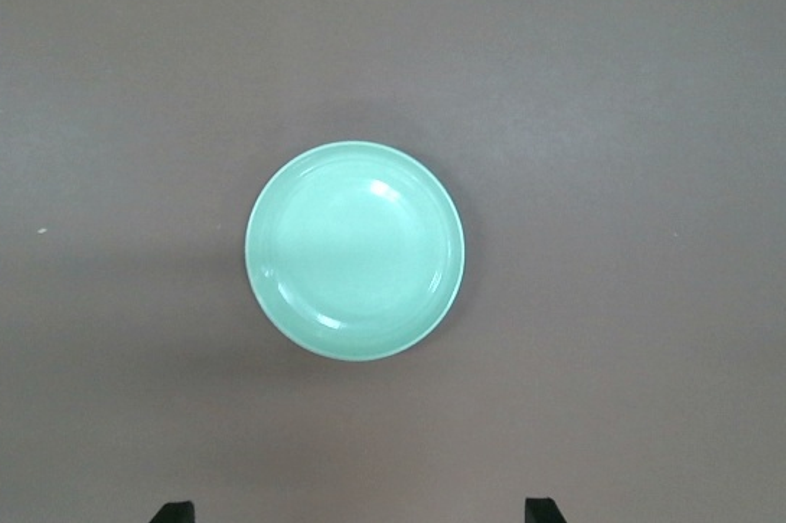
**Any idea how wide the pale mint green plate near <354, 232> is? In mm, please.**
196

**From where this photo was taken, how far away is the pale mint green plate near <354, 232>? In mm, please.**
516

